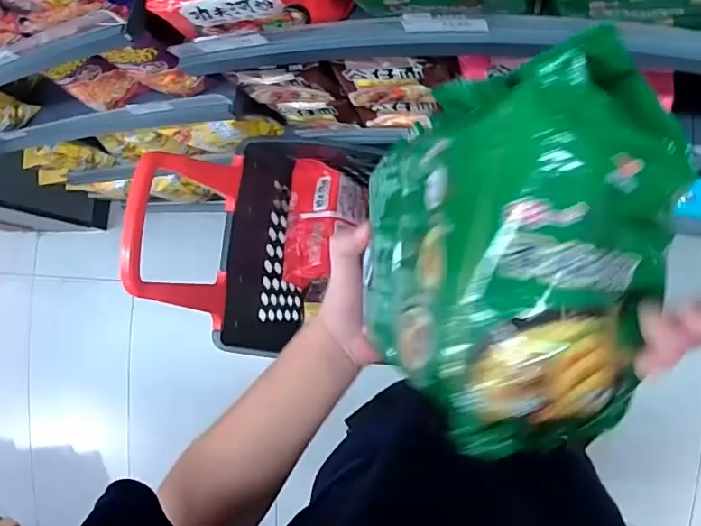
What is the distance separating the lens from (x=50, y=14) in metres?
0.611

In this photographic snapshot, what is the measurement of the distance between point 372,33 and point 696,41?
0.398 metres

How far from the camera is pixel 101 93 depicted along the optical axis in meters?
0.933

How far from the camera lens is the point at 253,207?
1.043 m

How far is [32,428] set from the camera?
1.971m

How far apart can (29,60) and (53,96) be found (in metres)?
0.424

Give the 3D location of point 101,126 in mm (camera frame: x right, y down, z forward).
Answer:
(-537, -293, 1068)

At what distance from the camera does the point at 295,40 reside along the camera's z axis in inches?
27.86

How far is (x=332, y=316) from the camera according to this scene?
0.418 metres

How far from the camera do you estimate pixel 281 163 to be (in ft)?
3.620

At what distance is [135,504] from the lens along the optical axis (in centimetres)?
31.4

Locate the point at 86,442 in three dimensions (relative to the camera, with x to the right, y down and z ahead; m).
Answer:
(-1.040, 0.640, 1.871)

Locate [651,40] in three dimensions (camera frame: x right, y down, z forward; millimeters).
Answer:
(328, -266, 530)

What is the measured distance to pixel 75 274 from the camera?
6.342 feet
